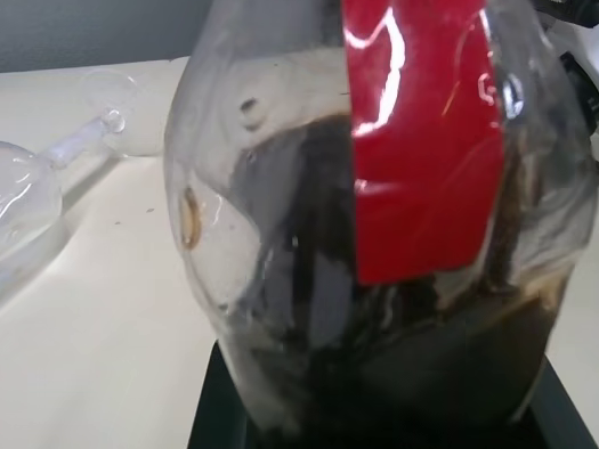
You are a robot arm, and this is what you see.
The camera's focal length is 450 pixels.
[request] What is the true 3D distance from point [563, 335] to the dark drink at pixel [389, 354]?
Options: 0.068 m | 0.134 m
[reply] 0.134 m
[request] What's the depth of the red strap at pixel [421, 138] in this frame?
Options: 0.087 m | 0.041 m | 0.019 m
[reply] 0.087 m
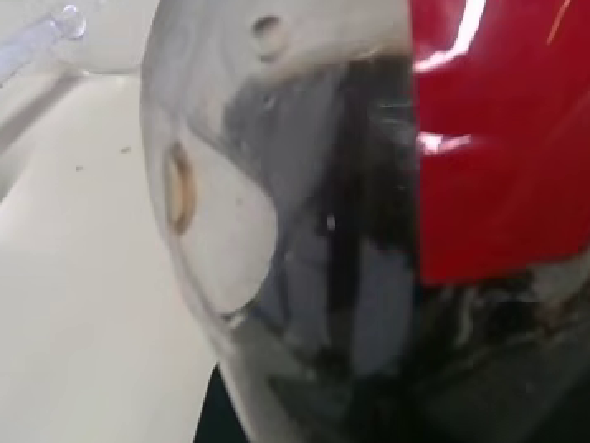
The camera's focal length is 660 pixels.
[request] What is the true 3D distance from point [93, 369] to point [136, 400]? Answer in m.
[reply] 0.020 m
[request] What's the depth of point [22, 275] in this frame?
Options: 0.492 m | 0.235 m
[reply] 0.235 m
